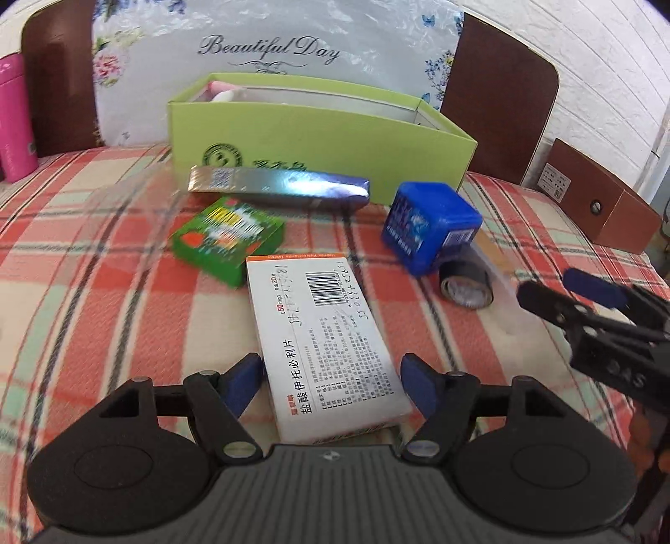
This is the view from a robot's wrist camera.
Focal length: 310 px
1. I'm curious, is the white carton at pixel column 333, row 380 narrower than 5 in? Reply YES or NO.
YES
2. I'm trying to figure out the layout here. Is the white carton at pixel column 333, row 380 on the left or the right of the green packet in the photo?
Right
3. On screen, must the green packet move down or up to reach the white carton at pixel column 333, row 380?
Down
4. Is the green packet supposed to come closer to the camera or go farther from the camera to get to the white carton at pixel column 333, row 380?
Closer
